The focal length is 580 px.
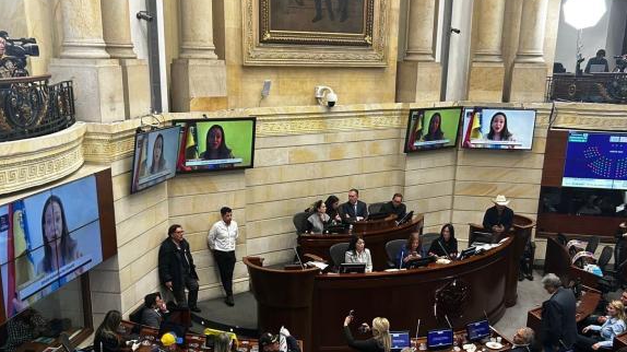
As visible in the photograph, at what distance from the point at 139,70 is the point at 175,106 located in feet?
4.43

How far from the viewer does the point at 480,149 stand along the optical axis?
12.5m

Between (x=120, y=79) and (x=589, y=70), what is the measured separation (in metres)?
10.9

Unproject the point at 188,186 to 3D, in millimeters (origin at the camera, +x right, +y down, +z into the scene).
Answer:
(-2034, 170, 9452)

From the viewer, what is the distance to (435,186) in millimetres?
12648

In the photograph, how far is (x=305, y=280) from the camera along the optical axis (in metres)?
7.43

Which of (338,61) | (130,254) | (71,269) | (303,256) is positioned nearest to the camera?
(71,269)

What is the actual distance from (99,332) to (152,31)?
501 cm

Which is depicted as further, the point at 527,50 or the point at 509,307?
the point at 527,50

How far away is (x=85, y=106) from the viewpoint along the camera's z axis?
7584mm

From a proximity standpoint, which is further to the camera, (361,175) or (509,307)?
(361,175)

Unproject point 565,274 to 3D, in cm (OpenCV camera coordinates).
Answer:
(455, 179, 1040)

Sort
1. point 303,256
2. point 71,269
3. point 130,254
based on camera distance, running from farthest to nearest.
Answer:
1. point 303,256
2. point 130,254
3. point 71,269

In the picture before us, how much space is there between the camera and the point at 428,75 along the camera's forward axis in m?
12.0

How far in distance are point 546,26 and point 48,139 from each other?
10779 millimetres

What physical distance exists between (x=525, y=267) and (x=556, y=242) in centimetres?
84

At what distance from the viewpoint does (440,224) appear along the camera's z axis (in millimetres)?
12969

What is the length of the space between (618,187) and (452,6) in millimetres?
5216

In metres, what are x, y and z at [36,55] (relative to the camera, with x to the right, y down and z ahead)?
(-3.13, -1.37, 6.62)

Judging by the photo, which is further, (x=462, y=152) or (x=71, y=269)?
(x=462, y=152)

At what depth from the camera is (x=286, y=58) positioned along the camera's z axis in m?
10.7

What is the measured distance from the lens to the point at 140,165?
7.91 metres

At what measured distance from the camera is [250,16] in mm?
10134
